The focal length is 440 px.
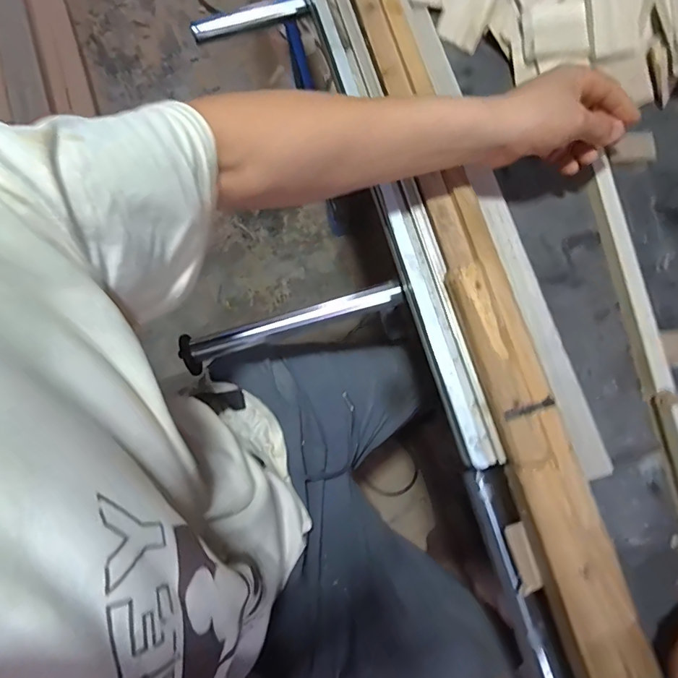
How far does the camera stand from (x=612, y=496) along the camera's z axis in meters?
0.422

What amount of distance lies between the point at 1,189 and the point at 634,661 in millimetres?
533

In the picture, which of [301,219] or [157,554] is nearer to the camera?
[157,554]

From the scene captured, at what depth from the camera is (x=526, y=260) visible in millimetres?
471

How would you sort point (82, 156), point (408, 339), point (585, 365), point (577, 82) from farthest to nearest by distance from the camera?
point (408, 339) → point (585, 365) → point (577, 82) → point (82, 156)

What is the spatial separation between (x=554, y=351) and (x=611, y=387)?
6.5 centimetres

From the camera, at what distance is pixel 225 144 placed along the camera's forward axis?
322mm

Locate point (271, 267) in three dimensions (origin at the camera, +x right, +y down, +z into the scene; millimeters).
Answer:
(-205, -216, 1342)

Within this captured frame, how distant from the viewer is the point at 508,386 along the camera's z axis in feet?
1.341

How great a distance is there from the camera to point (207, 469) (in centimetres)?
38.4

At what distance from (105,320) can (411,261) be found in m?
0.312

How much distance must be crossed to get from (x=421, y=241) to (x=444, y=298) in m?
0.067

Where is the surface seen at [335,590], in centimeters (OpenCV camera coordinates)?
(-0.5, 30.3, 53.3)

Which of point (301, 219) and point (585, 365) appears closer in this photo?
point (585, 365)

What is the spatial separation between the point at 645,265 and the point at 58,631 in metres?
0.558

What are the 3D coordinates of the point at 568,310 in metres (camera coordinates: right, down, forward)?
(0.241, -0.030, 0.465)

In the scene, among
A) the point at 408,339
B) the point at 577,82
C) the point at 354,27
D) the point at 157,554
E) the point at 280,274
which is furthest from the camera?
the point at 280,274

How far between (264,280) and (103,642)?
119.5 cm

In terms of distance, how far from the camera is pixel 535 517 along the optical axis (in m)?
0.393

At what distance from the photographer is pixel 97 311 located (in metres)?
0.233

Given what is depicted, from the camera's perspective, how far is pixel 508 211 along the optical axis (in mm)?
476

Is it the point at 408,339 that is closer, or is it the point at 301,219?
the point at 408,339

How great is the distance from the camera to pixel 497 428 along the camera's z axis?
1.352ft
